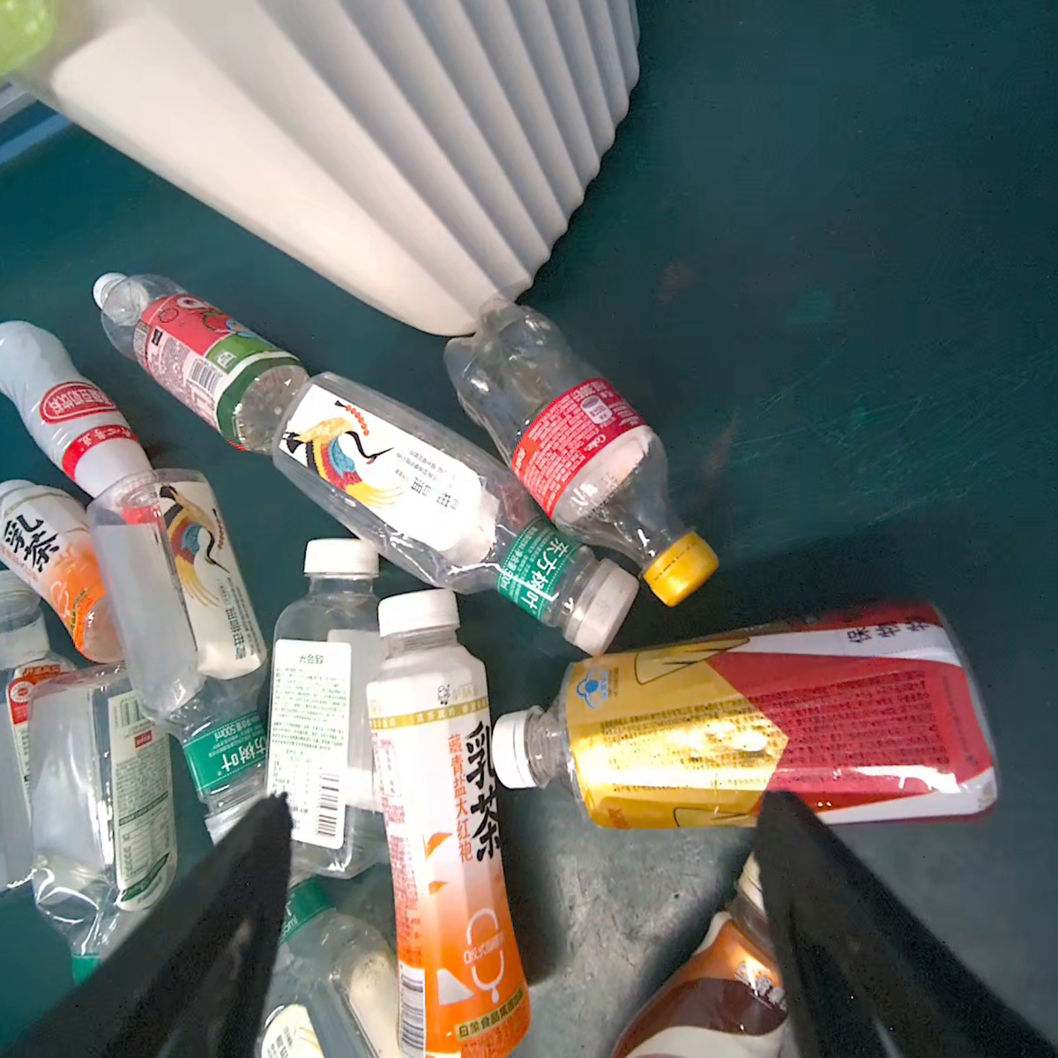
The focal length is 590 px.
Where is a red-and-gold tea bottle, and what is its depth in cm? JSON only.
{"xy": [762, 725], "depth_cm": 20.7}
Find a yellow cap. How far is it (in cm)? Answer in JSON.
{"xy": [681, 570], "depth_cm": 24.8}
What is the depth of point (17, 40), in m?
0.130
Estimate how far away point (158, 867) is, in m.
0.368
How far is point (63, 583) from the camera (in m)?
0.399
